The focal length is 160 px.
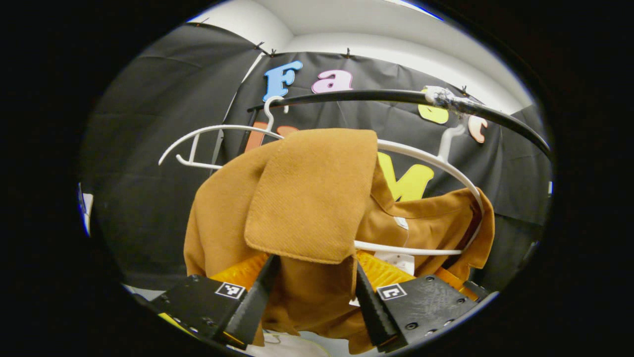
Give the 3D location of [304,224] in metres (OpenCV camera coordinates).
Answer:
(-0.005, 0.021, 0.066)

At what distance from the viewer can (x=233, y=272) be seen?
75 millimetres

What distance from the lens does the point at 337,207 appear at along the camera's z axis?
0.07 meters

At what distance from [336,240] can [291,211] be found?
0.081 ft

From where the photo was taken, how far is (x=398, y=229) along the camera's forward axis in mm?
125

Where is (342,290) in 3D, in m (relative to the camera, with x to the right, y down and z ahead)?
(0.017, 0.084, 0.083)

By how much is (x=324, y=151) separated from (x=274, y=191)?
35 mm

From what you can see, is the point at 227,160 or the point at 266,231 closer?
the point at 266,231

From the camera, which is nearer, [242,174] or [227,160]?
[242,174]

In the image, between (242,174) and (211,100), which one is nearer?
(242,174)

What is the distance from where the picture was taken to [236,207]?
0.09 metres

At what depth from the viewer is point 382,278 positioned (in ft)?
0.24

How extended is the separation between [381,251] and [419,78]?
1027 millimetres

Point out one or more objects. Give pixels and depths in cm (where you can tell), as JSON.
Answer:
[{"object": "brown jacket", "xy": [307, 193], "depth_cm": 7.3}, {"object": "black rail", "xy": [346, 95], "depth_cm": 17.0}, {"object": "white hanger", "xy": [426, 158]}, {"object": "hamper", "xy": [292, 344]}]

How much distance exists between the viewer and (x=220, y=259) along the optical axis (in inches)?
3.23

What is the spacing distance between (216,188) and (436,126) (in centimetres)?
87.3

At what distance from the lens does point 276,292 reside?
0.09 metres

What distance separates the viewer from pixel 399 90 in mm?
126
